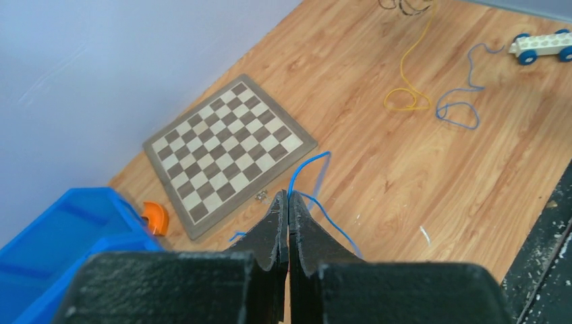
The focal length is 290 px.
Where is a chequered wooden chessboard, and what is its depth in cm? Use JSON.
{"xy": [233, 143], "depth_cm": 59.8}
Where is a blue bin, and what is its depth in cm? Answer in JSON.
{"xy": [90, 224], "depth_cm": 57.1}
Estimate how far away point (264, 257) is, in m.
0.073
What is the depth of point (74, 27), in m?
0.479
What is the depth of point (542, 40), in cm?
54.3
